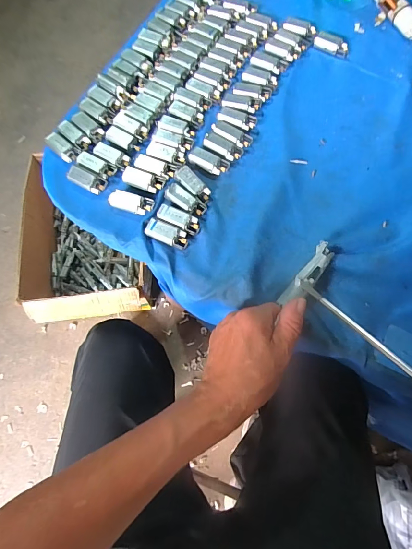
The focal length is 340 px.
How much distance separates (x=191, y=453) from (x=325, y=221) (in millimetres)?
266

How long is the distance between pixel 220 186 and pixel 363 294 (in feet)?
0.631

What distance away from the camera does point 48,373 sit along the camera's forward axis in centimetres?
95.5

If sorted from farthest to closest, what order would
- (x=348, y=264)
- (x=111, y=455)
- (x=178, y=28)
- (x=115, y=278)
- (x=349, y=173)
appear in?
(x=115, y=278) > (x=178, y=28) > (x=349, y=173) > (x=348, y=264) > (x=111, y=455)

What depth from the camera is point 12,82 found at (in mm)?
1307

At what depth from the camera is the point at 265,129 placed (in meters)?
0.416

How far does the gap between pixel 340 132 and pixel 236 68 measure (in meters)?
0.156

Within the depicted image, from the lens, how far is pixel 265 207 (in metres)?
0.374

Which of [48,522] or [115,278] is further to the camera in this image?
[115,278]

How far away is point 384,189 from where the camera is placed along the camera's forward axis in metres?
0.384

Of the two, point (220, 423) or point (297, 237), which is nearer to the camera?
point (220, 423)

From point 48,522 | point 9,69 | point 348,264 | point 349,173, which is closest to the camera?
point 48,522

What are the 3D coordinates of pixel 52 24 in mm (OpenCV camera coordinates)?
(-662, -1077, 1465)

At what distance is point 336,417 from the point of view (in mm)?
441

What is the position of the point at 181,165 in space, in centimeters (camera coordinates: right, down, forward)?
(-2.8, -12.4, 38.8)

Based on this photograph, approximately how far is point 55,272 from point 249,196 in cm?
78.2

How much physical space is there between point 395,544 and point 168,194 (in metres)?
0.951

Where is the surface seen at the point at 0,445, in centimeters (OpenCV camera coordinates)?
(-53.9, 45.0, 89.5)

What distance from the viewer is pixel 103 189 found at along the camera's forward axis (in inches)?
15.20

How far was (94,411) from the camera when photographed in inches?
16.59

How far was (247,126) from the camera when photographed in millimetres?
406

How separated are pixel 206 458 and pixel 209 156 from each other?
77.0cm
